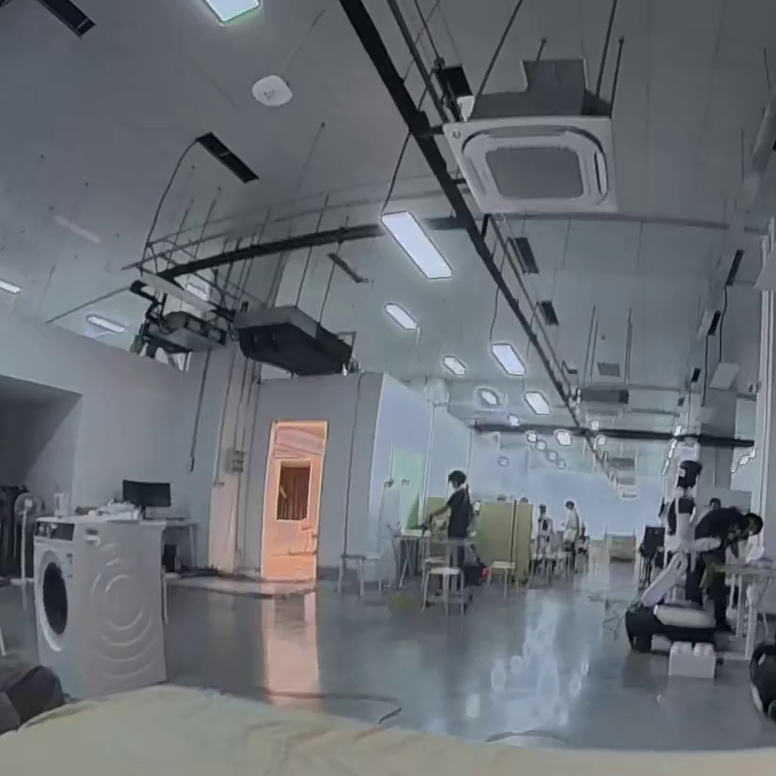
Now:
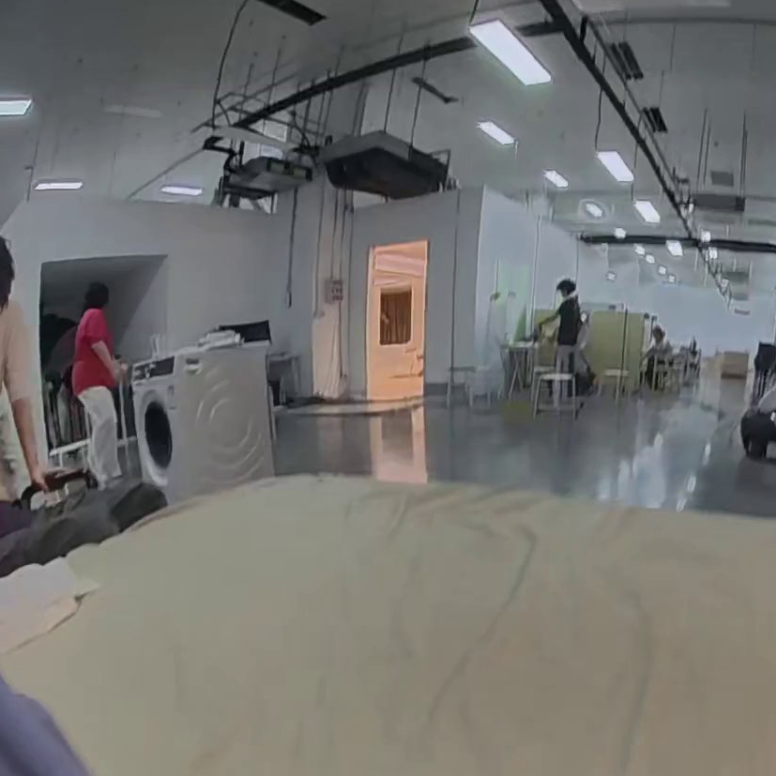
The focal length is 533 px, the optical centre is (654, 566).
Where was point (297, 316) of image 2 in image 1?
[198, 482]
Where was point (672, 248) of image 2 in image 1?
[561, 436]
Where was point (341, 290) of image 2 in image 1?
[241, 462]
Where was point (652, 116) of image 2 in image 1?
[545, 310]
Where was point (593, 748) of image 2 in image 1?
out of view
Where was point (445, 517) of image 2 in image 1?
[323, 760]
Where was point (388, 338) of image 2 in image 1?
[284, 513]
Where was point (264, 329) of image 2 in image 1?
[165, 492]
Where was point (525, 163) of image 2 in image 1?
[426, 349]
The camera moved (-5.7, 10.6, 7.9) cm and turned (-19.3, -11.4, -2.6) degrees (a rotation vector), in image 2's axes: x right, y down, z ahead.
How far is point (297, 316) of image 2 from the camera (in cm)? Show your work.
Same point in image 1: (198, 482)
Lens distortion: too large to triangulate
Estimated depth ≈ 565.5 cm
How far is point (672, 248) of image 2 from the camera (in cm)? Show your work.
Same point in image 1: (561, 436)
Lens distortion: too large to triangulate
Estimated depth ≈ 631.8 cm
